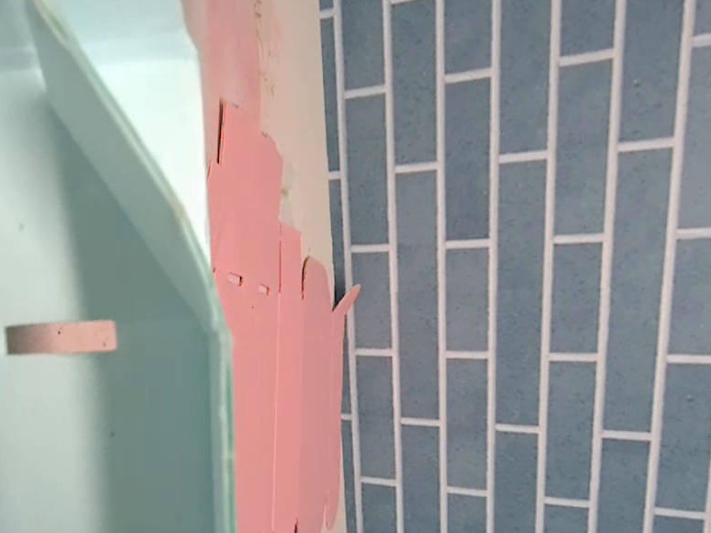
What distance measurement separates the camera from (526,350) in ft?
1.888

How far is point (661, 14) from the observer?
524 mm

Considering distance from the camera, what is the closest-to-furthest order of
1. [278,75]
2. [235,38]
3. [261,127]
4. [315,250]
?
[235,38] < [261,127] < [278,75] < [315,250]

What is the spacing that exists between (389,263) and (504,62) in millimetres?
172

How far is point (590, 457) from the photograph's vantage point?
1.898 feet

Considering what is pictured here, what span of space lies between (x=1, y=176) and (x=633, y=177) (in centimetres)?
51.1

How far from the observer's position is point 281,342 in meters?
0.417

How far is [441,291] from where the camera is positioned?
0.582 metres

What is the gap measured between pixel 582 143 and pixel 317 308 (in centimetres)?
23.4

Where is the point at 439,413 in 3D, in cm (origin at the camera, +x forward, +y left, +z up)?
(59.9, -7.3, -13.1)

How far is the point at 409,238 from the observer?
0.581 metres

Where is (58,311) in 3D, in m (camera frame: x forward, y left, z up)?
(0.110, 0.057, -0.008)

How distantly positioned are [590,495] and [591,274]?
18.4 centimetres

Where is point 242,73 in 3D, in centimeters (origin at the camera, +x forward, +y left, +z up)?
(36.9, 6.7, 10.3)

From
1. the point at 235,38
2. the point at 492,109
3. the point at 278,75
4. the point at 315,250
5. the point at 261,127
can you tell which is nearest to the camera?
the point at 235,38

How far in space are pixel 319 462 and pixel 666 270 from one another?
0.985 ft

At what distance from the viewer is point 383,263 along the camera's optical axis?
589 mm

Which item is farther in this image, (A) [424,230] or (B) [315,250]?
(A) [424,230]

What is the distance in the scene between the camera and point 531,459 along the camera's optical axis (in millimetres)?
589

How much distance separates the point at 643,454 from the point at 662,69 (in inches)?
11.12

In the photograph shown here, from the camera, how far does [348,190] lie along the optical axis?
0.586m

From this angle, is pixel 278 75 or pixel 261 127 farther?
pixel 278 75

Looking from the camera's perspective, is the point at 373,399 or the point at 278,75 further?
the point at 373,399
